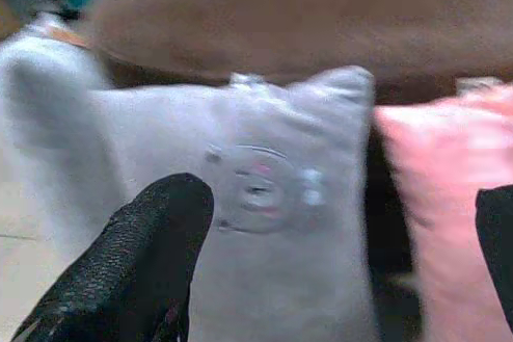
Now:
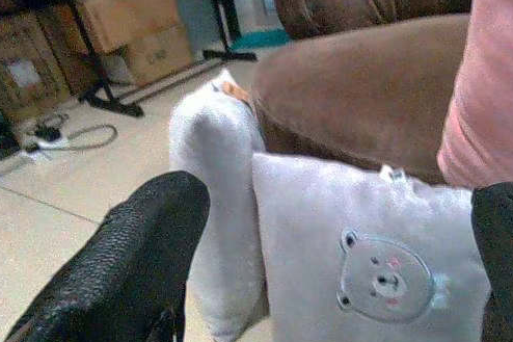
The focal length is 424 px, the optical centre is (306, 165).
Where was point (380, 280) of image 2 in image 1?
[253, 191]
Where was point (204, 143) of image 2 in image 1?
[32, 94]
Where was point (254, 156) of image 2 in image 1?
[94, 95]
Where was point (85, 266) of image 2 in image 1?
on the gripper
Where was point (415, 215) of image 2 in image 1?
[276, 117]
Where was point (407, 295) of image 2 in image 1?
[284, 200]
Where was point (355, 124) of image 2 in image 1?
[204, 43]
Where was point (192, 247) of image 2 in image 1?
on the gripper
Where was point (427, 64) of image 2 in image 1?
out of view
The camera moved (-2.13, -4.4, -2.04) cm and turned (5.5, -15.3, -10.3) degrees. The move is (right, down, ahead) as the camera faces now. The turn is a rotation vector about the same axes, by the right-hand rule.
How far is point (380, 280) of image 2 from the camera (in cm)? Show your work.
Match in image 1: (253, 191)
Lens distortion: small
Without the rotation = (253, 191) rotated by (-5.5, 15.3, 10.3) degrees = (359, 233)
Disparity in y = 233 − 280 = -47 px
Pixels from centre = 233 − 165 = 68 px
Depth = (focal length × move down − pixels from centre × move ahead) ÷ disparity = (424 × (-4.4) − 68 × (-2.04)) ÷ (-47) = (-1865.6 − (-138.72)) ÷ (-47) = -1726.88 ÷ (-47) = 36.7 cm
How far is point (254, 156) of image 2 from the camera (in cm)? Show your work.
Match in image 1: (94, 95)
Lens distortion: small
Without the rotation = (94, 95) rotated by (-5.5, 15.3, 10.3) degrees = (233, 117)
Disparity in y = 117 − 156 = -39 px
Pixels from centre = 117 − 165 = -48 px
Depth = (focal length × move down − pixels from centre × move ahead) ÷ disparity = (424 × (-4.4) − (-48) × (-2.04)) ÷ (-39) = (-1865.6 − 97.92) ÷ (-39) = -1963.52 ÷ (-39) = 50.3 cm
